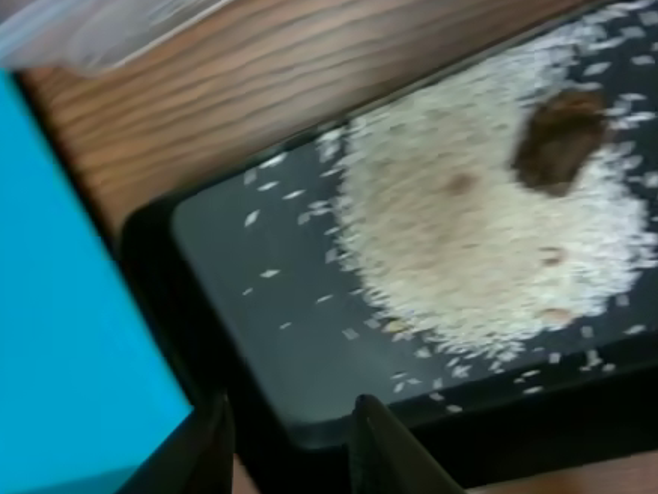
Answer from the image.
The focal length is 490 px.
From the viewpoint of this photo, the brown scrap near [560, 137] is 19.2cm away.
Measured in 3D, the distance from the black tray near [249, 273] to the brown scrap near [560, 137] is 15.3cm.
Edge to edge, the brown scrap near [560, 137] spans 2.8cm.
In real life, the brown scrap near [560, 137] is about 4.6cm long.
Relative to the camera, the black tray near [249, 273] sits at a depth of 25.2cm.
